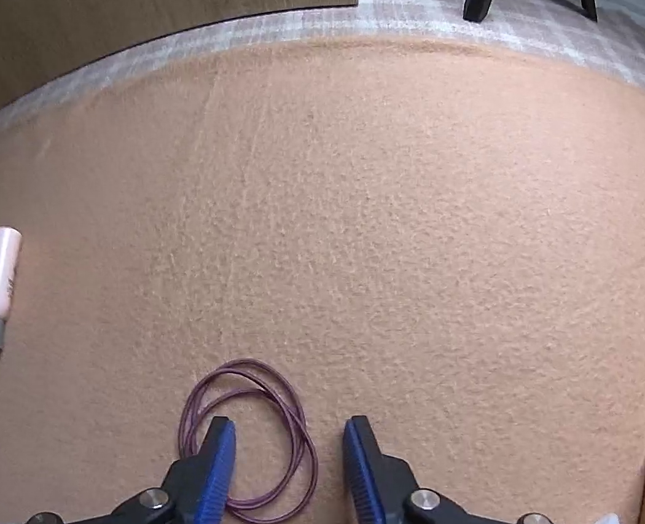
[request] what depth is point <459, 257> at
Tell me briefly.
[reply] The image puts point <459, 257> at a depth of 14.0 centimetres.
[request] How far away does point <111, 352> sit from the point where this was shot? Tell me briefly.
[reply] Point <111, 352> is at a depth of 14.3 centimetres.
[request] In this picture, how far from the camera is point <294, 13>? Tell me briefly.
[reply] The camera depth at point <294, 13> is 23.3 centimetres.
